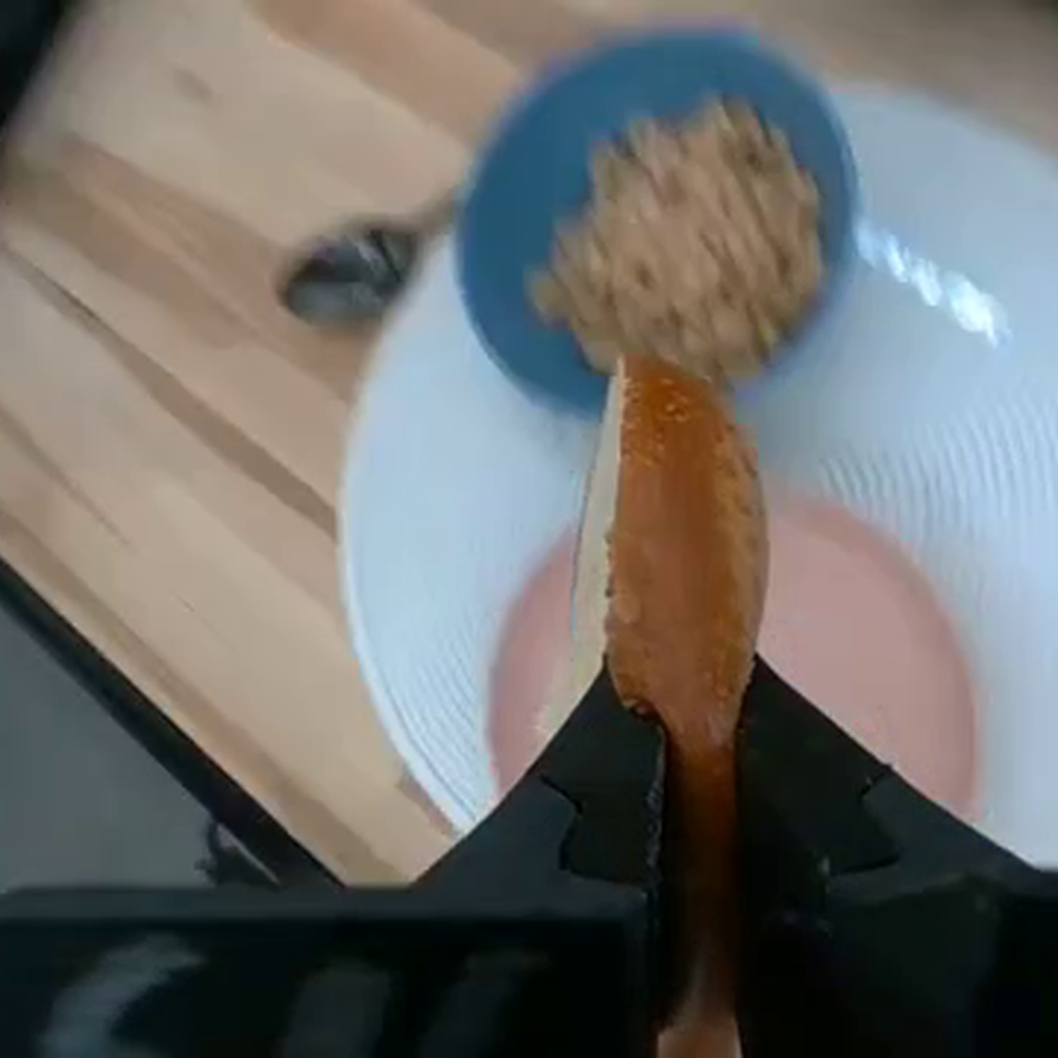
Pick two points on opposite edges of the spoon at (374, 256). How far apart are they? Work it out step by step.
Real size ≈ 4.0 cm
Edges: (344, 227), (405, 287)
Size in pixels = √((405 − 344)² + (287 − 227)²) = 86 px
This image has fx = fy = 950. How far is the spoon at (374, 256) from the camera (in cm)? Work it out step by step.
Distance from the camera = focal length × real size ÷ size in pixels = 950 × 4.0 ÷ 86 = 44.2 cm
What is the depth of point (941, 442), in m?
0.38
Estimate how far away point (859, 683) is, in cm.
37.5
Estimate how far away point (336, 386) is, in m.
0.47
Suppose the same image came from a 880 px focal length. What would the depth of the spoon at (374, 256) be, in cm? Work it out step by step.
Distance from the camera = focal length × real size ÷ size in pixels = 880 × 4.0 ÷ 86 = 40.9 cm
